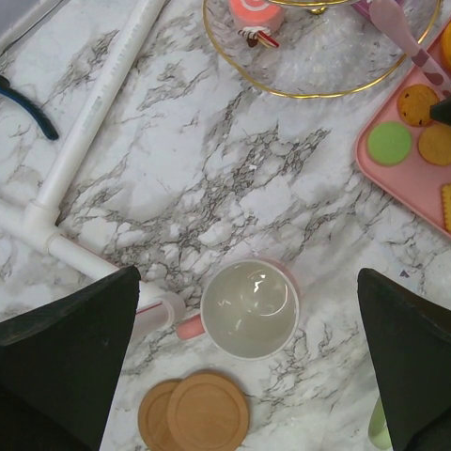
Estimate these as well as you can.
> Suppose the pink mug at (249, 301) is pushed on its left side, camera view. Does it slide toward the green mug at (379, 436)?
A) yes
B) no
A
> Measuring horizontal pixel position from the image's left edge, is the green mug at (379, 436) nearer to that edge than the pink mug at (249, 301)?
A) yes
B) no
B
